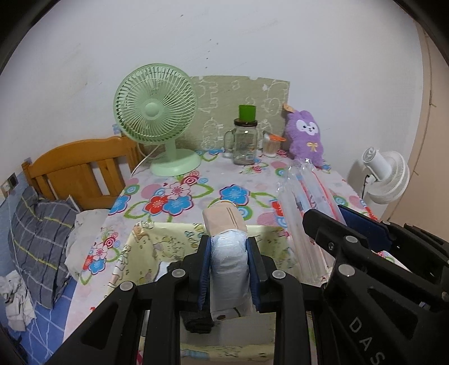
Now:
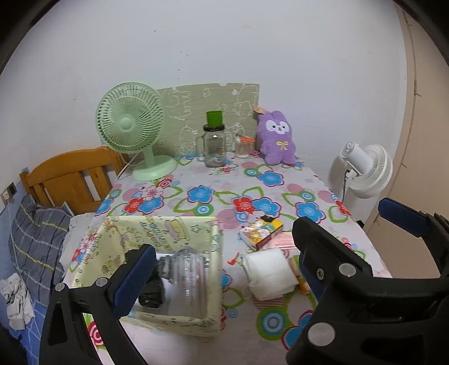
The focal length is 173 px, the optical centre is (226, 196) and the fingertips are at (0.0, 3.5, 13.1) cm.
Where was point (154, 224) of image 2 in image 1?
[205, 233]
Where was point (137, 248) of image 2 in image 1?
[174, 259]
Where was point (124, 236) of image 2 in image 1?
[157, 246]
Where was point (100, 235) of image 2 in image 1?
[130, 247]
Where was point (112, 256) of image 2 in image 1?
[143, 271]
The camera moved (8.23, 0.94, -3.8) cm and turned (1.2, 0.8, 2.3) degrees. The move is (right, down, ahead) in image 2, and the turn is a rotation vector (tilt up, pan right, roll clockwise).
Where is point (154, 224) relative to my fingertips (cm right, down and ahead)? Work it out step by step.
Same point in image 1: (205, 233)
Lens distortion: too large to triangulate
Estimated depth ≈ 25.0 cm
Right of the camera ≈ -11.1 cm
Down from the camera ≈ 4.3 cm
Offset = (right, down, depth) − fingertips = (-11.1, 4.3, 25.0) − (0.0, 3.5, 13.1) = (-11.1, 0.8, 11.9) cm
Between the fingers? no
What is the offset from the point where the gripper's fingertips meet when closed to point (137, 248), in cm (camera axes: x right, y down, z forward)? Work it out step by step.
Same point in image 1: (174, 259)
Lens distortion: too large to triangulate
Estimated depth ≈ 28.0 cm
Right of the camera ≈ -16.3 cm
Down from the camera ≈ 9.5 cm
Offset = (right, down, depth) − fingertips = (-16.3, 9.5, 28.0) − (0.0, 3.5, 13.1) = (-16.3, 6.0, 14.9) cm
Between the fingers? no
